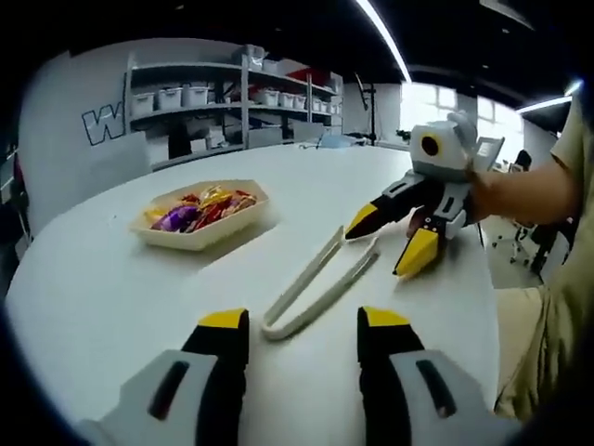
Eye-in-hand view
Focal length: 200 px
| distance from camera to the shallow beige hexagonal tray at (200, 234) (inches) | 6.7 |
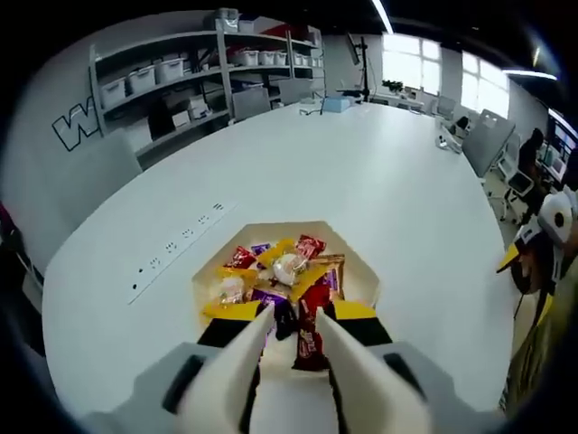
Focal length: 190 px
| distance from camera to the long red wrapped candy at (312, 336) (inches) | 5.9 |
